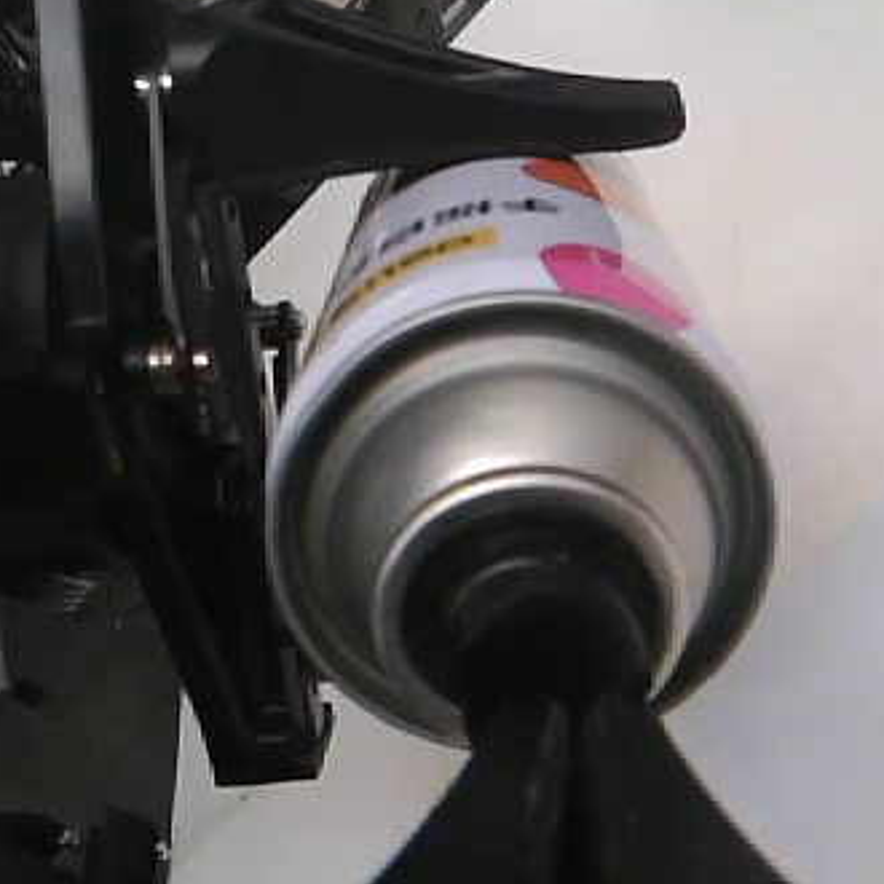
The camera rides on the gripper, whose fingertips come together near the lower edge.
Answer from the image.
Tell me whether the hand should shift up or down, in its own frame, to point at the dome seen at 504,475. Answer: up
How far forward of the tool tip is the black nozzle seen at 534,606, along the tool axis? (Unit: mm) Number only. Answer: 12
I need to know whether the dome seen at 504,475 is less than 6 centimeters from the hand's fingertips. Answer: Yep.
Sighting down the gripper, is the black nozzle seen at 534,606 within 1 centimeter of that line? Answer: Nope.
